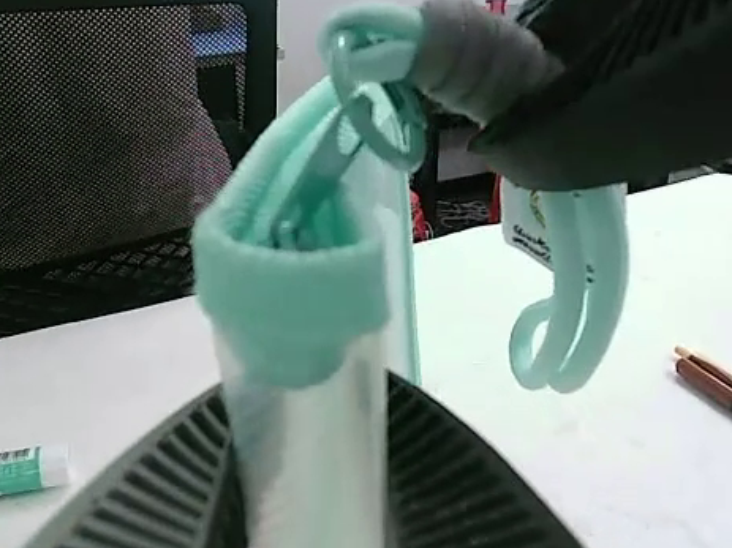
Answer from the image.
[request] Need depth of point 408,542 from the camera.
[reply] Approx. 9.5 centimetres.
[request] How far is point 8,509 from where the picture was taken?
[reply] Approx. 33.0 centimetres.
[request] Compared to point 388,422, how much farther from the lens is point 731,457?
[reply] Approx. 27.0 centimetres.
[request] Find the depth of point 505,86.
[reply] Approx. 11.6 centimetres.
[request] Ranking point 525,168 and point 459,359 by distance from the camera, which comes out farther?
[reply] Point 459,359.
